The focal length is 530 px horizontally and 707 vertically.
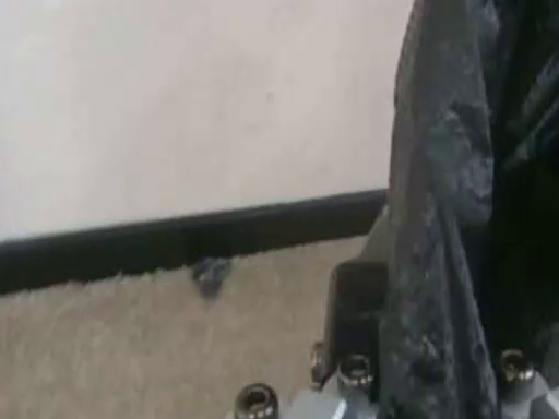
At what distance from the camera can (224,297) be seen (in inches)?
24.91

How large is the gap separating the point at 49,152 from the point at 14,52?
83 mm

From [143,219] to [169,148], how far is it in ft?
0.260

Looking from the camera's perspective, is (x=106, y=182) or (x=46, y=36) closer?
(x=46, y=36)

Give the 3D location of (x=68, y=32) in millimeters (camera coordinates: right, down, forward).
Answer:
(-175, -113, 482)

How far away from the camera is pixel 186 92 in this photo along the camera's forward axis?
0.539m

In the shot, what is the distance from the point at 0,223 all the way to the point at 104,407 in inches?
6.79

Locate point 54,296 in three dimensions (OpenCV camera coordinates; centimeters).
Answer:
(-23.8, 7.0, 61.7)

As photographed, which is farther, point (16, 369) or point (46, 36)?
point (16, 369)

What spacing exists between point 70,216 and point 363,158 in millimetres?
324

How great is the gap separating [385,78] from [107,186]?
0.305m

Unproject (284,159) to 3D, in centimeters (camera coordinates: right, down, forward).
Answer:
(0.8, -4.3, 61.7)

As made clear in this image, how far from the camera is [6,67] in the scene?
0.487 meters

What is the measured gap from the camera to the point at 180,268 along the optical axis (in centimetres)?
65.0

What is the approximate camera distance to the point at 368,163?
2.133ft

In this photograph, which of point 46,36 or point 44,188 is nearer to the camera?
point 46,36

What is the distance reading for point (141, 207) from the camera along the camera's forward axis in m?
0.607

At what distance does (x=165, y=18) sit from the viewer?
49.2cm

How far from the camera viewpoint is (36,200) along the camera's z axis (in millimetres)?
571

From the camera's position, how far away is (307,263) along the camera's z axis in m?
0.669

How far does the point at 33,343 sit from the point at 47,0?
10.50 inches
